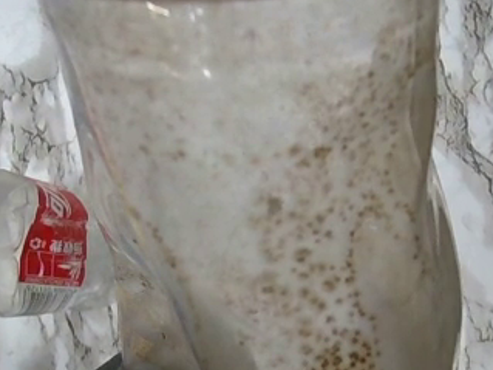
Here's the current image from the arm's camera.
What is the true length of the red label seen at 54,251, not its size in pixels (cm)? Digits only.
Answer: 4.2
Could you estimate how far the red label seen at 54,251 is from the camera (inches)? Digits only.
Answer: 10.2
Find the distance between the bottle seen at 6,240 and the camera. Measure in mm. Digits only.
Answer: 241
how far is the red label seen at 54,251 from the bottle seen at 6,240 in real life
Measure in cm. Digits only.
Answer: 2.2
